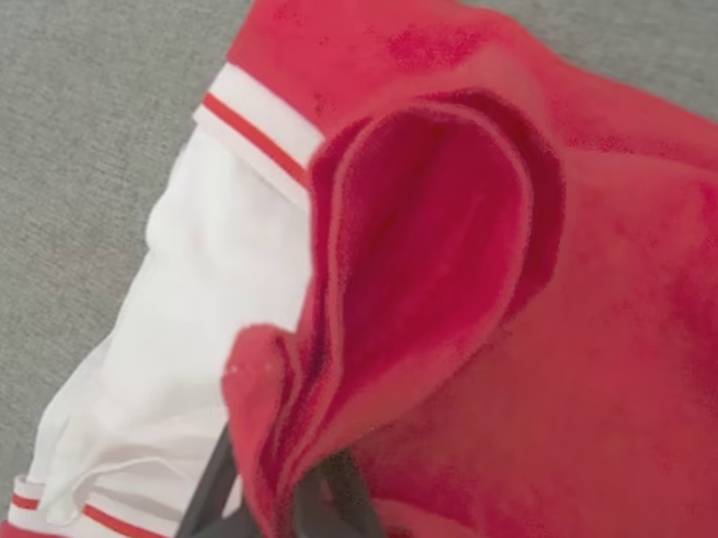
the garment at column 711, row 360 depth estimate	141 mm
